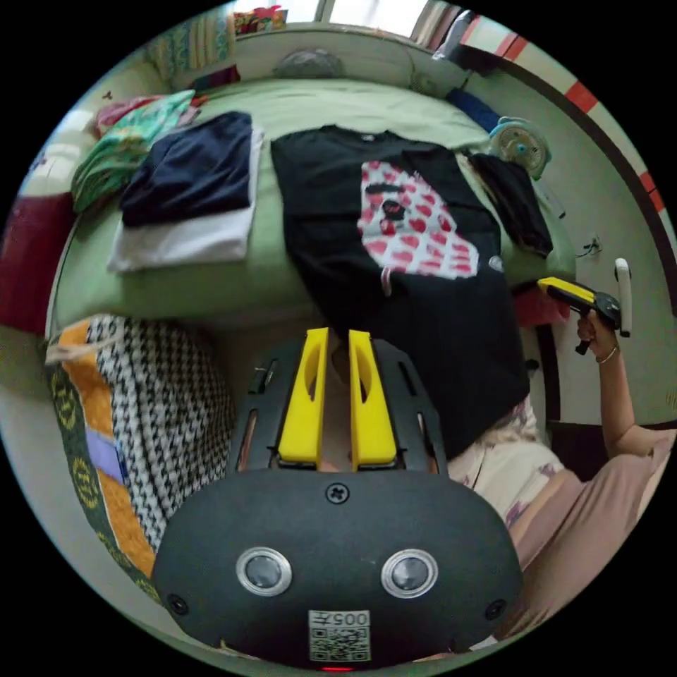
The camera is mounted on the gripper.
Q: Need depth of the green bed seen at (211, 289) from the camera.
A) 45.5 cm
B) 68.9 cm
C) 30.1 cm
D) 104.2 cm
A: C
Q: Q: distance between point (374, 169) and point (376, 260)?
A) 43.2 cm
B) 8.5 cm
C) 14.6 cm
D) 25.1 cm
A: D
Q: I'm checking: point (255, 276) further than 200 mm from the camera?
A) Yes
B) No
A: A
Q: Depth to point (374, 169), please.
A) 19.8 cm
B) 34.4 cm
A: B
